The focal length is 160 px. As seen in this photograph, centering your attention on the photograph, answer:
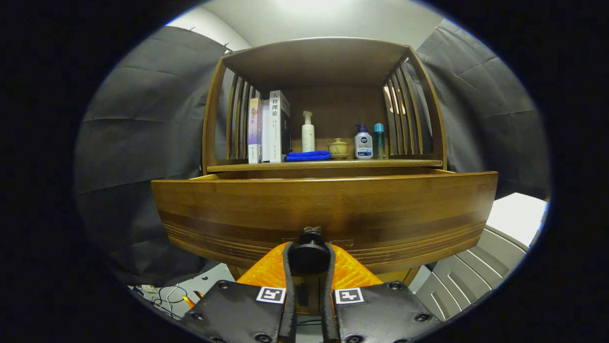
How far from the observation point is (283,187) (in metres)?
0.156

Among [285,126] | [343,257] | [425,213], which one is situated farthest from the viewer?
[285,126]

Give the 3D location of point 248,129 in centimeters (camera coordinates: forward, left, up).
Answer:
(51.5, 19.0, 16.5)

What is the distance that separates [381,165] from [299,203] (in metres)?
0.201

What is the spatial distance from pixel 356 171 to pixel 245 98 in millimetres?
494

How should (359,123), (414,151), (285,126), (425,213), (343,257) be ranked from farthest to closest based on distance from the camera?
(359,123), (285,126), (414,151), (425,213), (343,257)

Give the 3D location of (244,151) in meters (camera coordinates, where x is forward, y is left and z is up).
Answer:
(0.520, 0.199, 0.077)

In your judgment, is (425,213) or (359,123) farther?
(359,123)

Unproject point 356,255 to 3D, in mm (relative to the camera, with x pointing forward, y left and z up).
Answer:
(150, -56, -104)

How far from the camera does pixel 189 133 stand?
0.790 m

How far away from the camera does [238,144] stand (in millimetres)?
490

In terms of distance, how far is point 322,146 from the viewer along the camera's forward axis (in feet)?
2.118

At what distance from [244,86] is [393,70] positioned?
547mm

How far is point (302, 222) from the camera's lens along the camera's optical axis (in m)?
0.157

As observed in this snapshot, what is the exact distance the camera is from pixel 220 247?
0.174 meters

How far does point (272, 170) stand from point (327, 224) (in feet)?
0.755

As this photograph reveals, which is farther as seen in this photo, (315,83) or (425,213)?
(315,83)

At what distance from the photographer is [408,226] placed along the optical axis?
0.465ft

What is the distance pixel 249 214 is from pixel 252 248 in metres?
0.053

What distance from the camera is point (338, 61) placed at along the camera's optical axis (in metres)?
0.403

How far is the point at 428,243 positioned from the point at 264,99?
0.780 meters

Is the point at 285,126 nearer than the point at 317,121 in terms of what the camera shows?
Yes

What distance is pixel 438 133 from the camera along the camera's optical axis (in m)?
0.256
